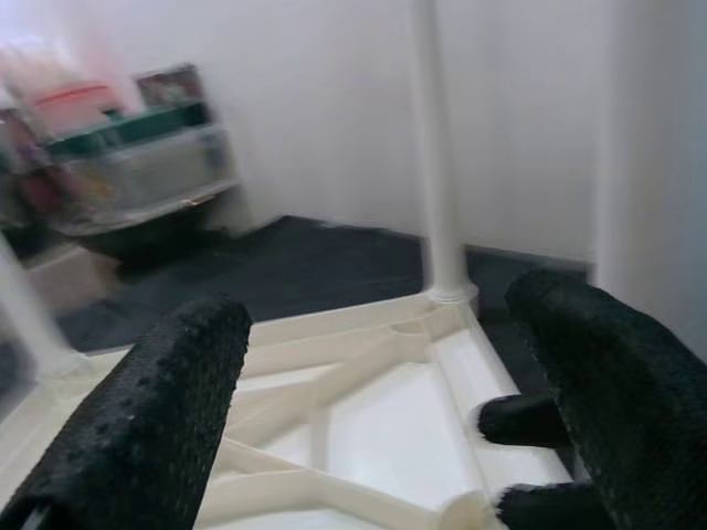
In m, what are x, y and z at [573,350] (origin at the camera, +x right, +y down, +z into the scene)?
(0.037, 0.015, 0.077)

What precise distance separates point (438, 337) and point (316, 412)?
149 mm

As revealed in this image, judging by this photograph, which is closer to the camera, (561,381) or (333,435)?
(561,381)

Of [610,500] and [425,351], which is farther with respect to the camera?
[425,351]

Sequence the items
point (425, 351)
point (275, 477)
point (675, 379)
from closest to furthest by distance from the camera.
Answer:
1. point (675, 379)
2. point (275, 477)
3. point (425, 351)

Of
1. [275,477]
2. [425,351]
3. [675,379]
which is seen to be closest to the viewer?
[675,379]

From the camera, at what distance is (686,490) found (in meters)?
0.057

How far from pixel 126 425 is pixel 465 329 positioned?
0.439m

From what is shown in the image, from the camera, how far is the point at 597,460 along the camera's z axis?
0.070 meters

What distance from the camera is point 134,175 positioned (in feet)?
2.936

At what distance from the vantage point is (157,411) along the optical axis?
6.1 cm

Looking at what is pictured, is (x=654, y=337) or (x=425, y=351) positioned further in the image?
(x=425, y=351)

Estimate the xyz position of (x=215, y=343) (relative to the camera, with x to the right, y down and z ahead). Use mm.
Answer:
(-27, 15, 82)

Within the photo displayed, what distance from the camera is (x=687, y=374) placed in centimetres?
6.1

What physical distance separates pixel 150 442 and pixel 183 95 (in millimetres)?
1097

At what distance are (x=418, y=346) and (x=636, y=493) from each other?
1.308 feet

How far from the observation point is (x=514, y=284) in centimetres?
10.3

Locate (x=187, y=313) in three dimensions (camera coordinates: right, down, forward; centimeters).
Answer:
(-3.2, 1.0, 8.2)

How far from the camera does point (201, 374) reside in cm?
7.4

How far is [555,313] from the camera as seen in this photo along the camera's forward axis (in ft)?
0.276

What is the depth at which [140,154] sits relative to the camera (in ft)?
2.933

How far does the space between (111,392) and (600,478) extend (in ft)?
0.244

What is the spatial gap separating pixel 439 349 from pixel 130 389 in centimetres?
41.7
